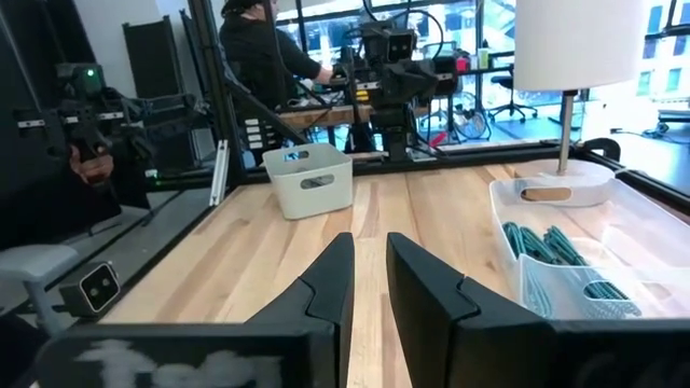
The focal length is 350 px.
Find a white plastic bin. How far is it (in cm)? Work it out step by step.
Location: (307, 194)
Edges: (274, 186), (352, 171)
Size in pixels = sqrt((352 - 274)^2 + (186 - 171)^2) = 79 px
Real size ≈ 12.8 cm
Depth = focal length * real size / size in pixels = 350 * 12.8 / 79 = 56.7 cm
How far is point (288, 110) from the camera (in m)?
1.914
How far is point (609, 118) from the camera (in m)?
3.961
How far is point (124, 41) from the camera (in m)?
3.422
